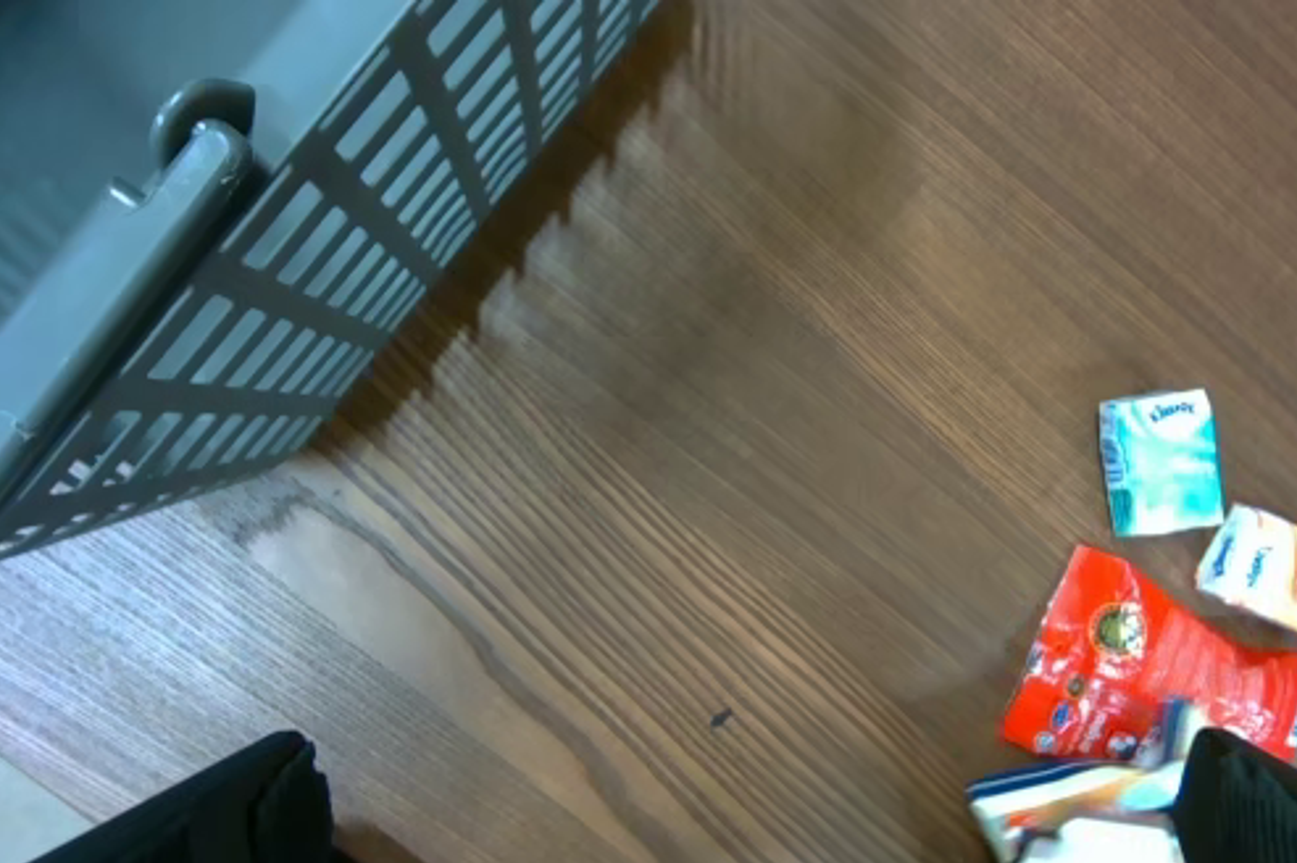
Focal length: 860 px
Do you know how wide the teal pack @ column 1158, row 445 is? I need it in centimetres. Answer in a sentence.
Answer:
The real width of the teal pack @ column 1158, row 445 is roughly 5 centimetres.
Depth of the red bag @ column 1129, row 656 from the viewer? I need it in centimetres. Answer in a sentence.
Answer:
Relative to the camera, the red bag @ column 1129, row 656 sits at a depth of 47 centimetres.
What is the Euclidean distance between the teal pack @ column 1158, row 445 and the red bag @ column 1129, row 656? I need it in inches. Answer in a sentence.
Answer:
Between the teal pack @ column 1158, row 445 and the red bag @ column 1129, row 656, the distance is 5 inches.
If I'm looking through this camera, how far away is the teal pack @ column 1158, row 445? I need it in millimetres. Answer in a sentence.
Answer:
Seen from the camera, the teal pack @ column 1158, row 445 lies at a depth of 438 millimetres.
